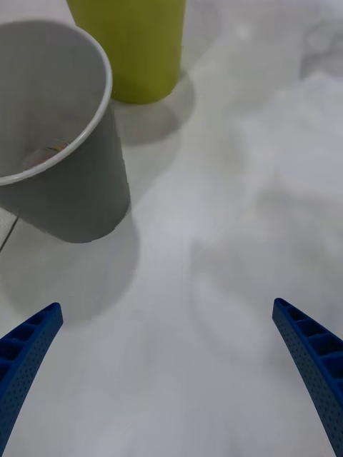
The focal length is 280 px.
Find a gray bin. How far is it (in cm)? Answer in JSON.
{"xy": [68, 179], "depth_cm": 26.3}
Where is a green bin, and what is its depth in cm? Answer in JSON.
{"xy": [138, 46], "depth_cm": 42.5}
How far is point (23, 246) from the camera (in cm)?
45.1
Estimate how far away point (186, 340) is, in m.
0.387
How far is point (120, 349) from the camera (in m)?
0.388
